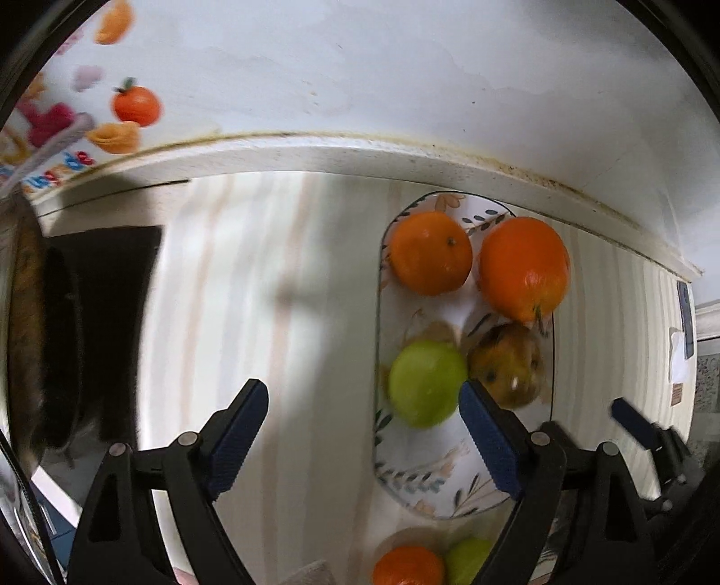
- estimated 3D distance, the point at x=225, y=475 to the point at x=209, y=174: 0.277 m.
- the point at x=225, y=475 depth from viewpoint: 0.068 m.
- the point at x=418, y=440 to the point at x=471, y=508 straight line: 0.081 m.
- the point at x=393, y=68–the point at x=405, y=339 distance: 0.197 m.
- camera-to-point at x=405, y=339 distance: 0.205 m.
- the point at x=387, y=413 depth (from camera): 0.186 m.
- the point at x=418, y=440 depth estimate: 0.194 m.
